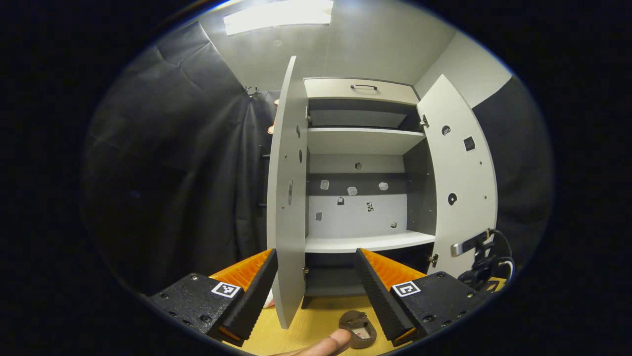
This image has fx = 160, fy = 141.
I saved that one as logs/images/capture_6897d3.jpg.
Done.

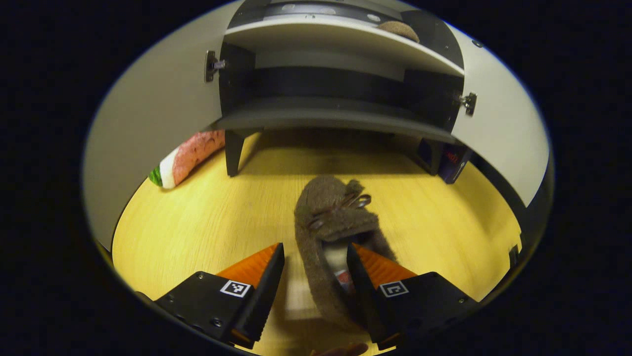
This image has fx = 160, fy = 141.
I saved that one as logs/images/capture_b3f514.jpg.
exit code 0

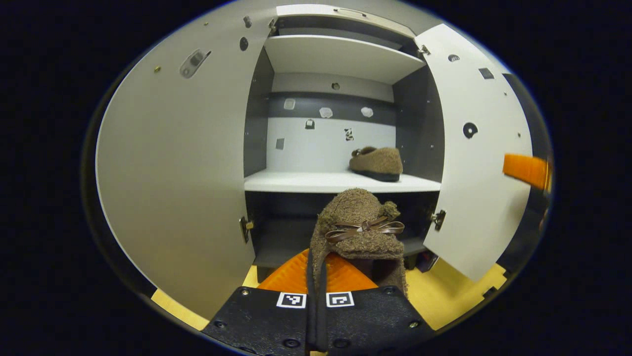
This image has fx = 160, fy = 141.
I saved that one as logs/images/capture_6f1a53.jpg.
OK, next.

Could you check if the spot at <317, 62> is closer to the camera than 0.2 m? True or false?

False.

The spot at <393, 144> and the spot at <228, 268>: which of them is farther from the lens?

spot at <393, 144>

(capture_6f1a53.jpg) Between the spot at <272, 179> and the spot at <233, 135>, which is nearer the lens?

spot at <233, 135>

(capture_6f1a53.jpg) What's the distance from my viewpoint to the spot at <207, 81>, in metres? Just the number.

0.115

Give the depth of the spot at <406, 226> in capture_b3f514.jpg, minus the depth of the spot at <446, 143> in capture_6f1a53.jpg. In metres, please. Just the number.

-0.070

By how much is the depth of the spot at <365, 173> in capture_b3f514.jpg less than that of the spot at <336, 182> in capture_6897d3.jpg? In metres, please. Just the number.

0.406

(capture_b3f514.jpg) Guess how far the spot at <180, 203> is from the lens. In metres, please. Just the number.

0.217

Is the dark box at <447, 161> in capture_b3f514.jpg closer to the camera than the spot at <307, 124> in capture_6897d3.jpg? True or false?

True.

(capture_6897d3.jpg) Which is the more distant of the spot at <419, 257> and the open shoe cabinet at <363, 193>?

open shoe cabinet at <363, 193>

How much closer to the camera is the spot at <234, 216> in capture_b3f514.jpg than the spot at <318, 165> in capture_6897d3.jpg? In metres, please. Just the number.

0.531

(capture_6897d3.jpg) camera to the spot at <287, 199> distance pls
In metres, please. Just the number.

0.273

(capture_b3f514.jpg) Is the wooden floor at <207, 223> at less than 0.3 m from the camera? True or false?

True.

